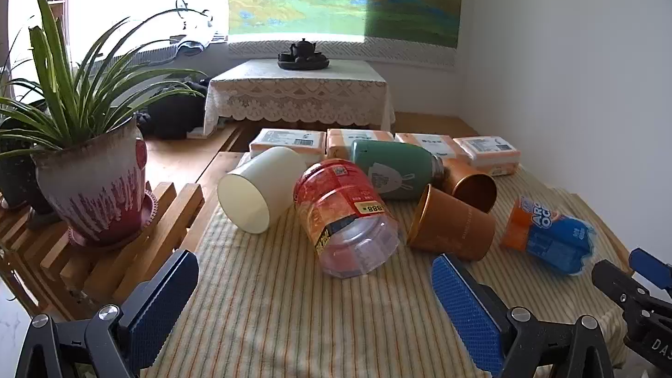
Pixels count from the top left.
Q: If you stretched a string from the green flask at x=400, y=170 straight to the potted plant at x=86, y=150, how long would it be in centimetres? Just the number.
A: 36.1
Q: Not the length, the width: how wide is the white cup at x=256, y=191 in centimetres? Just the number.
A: 6.8
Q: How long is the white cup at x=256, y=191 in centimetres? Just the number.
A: 11.4
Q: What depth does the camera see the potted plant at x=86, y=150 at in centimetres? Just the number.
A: 22.1
